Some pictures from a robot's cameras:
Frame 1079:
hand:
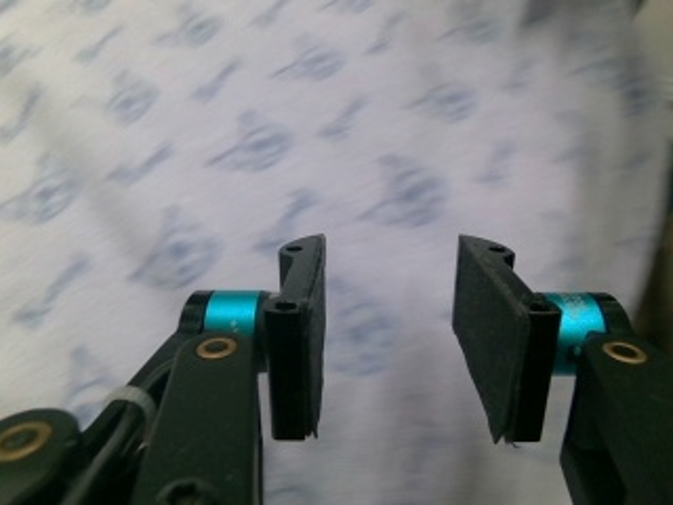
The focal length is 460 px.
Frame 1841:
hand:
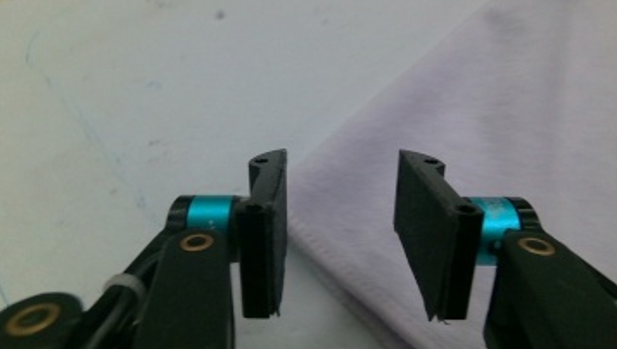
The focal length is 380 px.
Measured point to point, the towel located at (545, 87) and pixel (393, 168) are 94 millimetres apart.
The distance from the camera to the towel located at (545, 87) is 183 millimetres.
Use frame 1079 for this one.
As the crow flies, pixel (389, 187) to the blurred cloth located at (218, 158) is 66 millimetres.
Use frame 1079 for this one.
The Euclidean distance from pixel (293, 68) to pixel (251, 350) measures 162 millimetres.
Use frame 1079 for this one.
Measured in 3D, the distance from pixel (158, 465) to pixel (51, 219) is 141 millimetres.
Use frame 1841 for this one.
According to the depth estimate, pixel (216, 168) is 156 millimetres from the camera.
